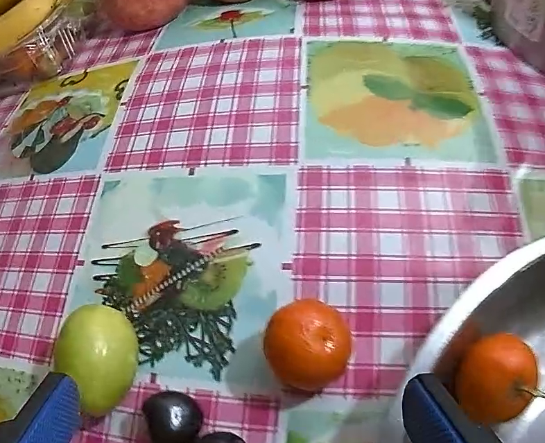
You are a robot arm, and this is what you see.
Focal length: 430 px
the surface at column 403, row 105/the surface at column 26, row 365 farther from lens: The surface at column 403, row 105.
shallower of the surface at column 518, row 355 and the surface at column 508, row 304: The surface at column 518, row 355.
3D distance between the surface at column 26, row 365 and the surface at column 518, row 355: 23.7 cm.
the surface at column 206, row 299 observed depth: 20.1 cm.
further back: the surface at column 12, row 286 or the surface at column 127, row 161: The surface at column 127, row 161.
